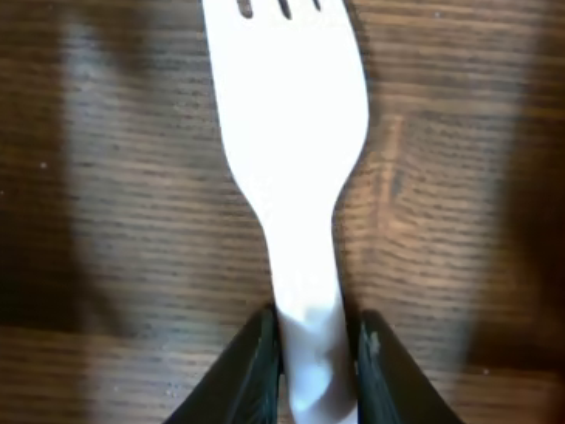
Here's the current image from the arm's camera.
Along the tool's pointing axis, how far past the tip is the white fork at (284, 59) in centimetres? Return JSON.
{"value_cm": 1.4}

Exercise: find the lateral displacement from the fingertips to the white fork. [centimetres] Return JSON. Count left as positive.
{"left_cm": 0.5}

